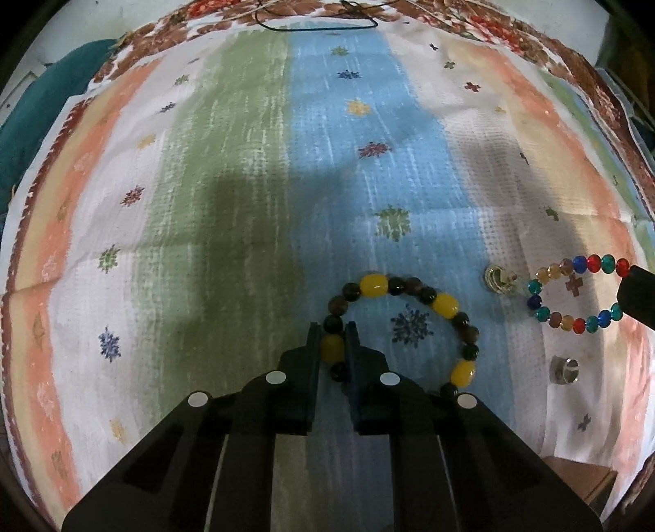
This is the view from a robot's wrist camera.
Which of the spot at pixel 357,243 and the spot at pixel 184,107 is the camera farther from? Answer: The spot at pixel 184,107
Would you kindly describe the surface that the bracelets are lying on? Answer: A pastel striped cloth with small star-like and snowflake-like motifs
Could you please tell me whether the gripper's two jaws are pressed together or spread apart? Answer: The two jaws are slightly spread apart, with a narrow gap between them.
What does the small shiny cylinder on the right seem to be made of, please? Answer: Silvery metal
